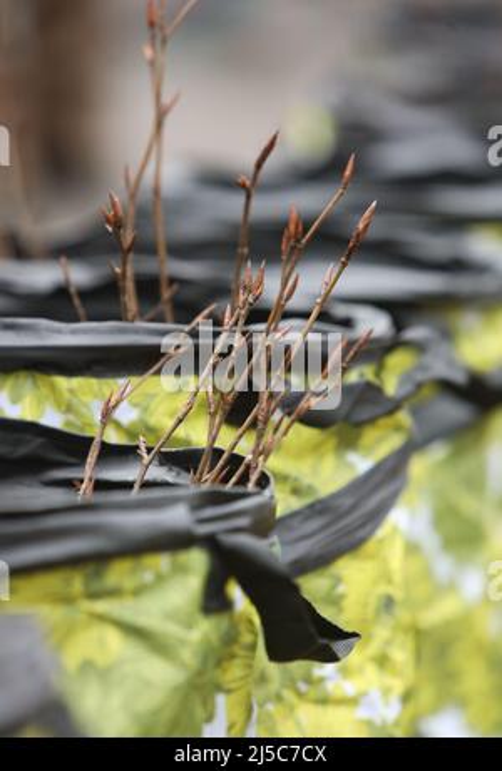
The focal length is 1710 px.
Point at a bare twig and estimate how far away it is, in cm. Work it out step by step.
Location: (119, 400)
Endpoints: (79, 494), (211, 305)
Size in pixels = √((211 − 79)² + (494 − 305)²) = 231 px
Real size ≈ 10.1 cm
Depth = focal length × real size / size in pixels = 1710 × 10.1 / 231 = 74.8 cm
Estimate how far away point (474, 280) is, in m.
1.099
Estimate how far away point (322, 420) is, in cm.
83.5
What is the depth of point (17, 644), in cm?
67.5
